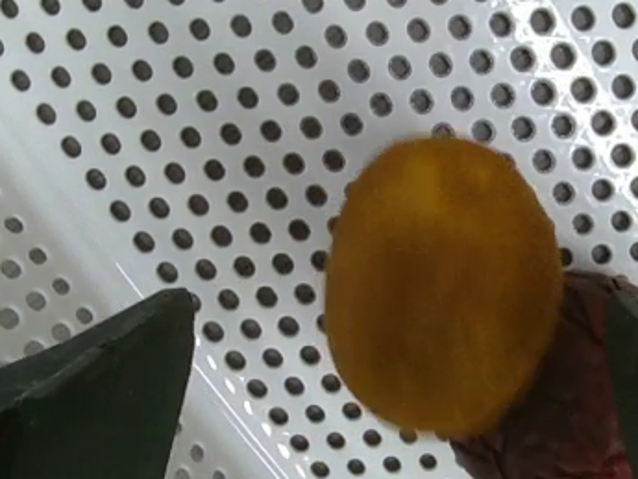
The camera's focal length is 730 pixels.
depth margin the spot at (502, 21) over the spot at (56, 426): 11.2 cm
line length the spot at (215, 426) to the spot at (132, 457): 12.3 cm
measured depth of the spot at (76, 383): 10.3 cm
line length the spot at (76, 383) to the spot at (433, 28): 15.0 cm
